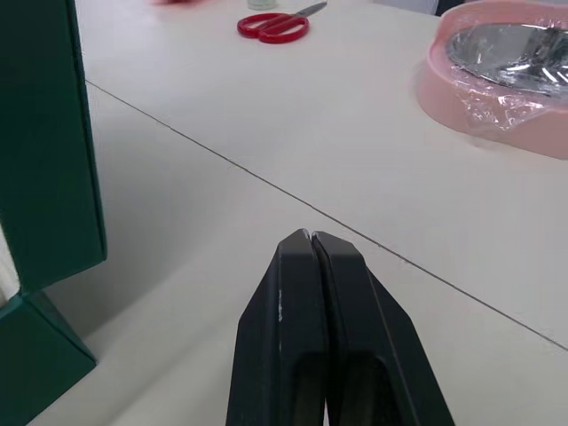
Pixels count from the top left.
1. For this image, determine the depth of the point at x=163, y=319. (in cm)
16.7 cm
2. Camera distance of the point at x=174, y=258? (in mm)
190 mm
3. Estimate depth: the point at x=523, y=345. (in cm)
15.3 cm
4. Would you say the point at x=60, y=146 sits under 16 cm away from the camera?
yes
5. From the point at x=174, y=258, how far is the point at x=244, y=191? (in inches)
2.5 in
